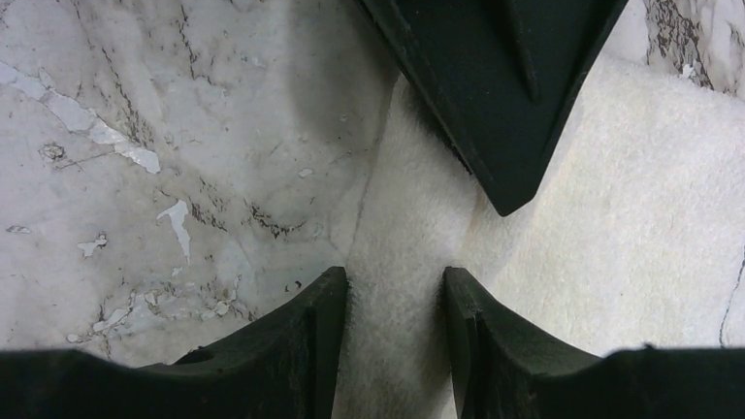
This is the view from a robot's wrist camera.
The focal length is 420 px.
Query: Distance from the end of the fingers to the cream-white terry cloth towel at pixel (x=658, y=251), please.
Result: Around 11.3 cm
